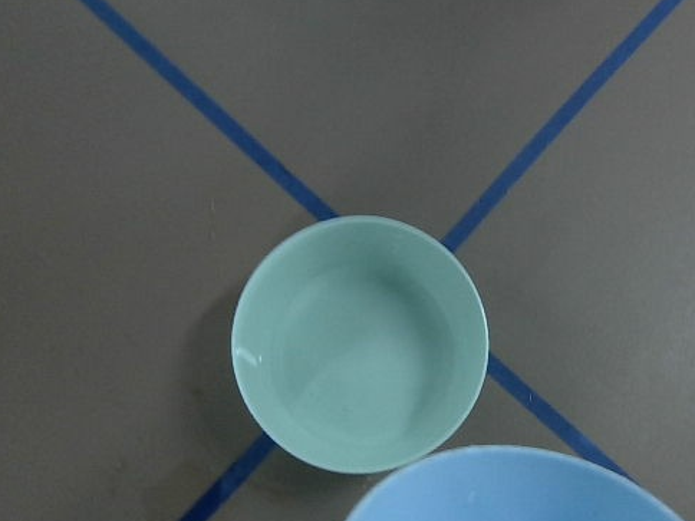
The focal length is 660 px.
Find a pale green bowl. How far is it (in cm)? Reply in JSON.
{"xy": [361, 348], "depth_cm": 35.6}
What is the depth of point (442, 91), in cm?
40.4
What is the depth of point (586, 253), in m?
0.387
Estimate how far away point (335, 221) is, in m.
0.326
